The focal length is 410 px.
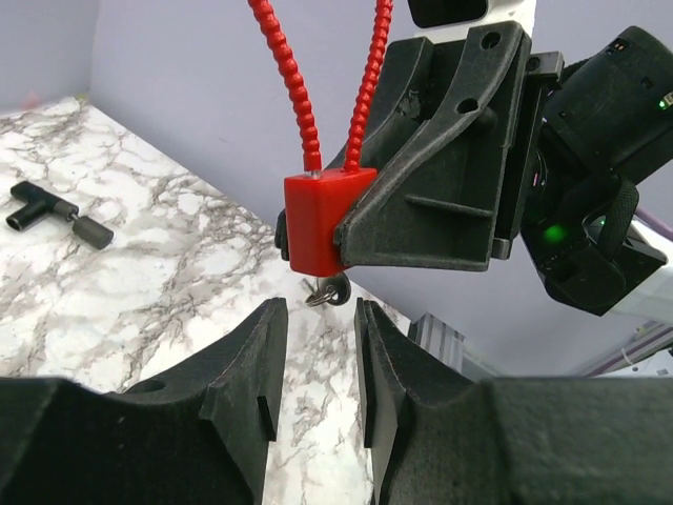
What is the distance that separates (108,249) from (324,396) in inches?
13.63

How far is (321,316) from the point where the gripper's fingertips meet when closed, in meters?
0.513

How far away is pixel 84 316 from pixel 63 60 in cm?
45.0

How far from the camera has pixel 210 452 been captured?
62 millimetres

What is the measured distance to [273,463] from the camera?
1.516 feet

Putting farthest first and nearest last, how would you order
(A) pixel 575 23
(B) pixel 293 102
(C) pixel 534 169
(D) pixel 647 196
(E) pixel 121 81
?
1. (E) pixel 121 81
2. (D) pixel 647 196
3. (A) pixel 575 23
4. (C) pixel 534 169
5. (B) pixel 293 102

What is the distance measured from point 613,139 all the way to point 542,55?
85mm

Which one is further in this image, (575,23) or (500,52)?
(575,23)

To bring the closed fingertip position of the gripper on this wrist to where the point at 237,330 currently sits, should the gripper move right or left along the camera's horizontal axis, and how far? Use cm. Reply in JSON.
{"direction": "left", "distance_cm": 2.0}

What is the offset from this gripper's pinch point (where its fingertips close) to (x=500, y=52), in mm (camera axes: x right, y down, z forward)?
(69, -99, 10)

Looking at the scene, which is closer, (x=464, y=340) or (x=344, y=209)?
(x=344, y=209)

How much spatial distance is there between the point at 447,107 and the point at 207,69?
614 millimetres

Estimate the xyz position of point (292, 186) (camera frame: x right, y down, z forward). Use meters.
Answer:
(-0.014, -0.022, 0.126)

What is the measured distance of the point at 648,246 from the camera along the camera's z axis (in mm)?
266

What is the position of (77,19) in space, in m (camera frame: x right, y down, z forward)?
(-0.405, -0.367, 0.628)

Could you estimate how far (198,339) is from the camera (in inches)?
20.43

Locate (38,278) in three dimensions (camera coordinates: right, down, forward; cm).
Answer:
(-34.5, 2.4, 46.7)

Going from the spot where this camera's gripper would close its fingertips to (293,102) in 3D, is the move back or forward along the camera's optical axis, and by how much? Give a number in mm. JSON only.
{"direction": "back", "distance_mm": 31}

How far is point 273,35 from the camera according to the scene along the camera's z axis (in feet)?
0.362

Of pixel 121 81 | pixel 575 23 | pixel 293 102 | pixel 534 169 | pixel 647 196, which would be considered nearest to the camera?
pixel 293 102

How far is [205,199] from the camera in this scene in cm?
70.2

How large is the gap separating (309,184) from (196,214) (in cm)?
59.1

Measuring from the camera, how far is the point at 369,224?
0.425 ft

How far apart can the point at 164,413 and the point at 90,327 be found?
1.617 ft

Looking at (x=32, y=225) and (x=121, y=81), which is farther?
(x=121, y=81)

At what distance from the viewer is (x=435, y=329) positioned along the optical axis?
0.778 meters

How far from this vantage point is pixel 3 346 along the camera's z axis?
0.404 meters
